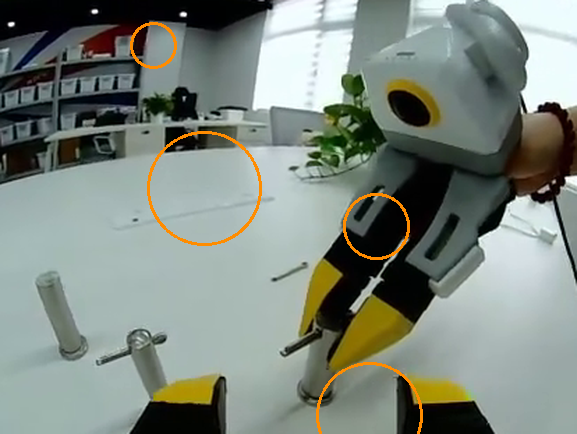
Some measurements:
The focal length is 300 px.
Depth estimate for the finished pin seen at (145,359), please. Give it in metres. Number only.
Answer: 0.118
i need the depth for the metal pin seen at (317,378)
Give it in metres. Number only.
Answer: 0.156
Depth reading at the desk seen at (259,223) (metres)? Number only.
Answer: 0.437
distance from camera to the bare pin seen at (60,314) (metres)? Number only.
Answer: 0.150
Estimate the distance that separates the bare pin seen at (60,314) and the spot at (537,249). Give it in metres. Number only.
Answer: 0.811
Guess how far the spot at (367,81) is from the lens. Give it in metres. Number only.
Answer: 0.132
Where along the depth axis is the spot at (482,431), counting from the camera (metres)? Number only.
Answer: 0.052
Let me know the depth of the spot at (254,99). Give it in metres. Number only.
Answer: 4.459
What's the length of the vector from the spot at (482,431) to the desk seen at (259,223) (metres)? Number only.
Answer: 0.400
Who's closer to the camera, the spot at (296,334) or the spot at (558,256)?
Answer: spot at (296,334)
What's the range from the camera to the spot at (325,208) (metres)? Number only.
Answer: 0.539
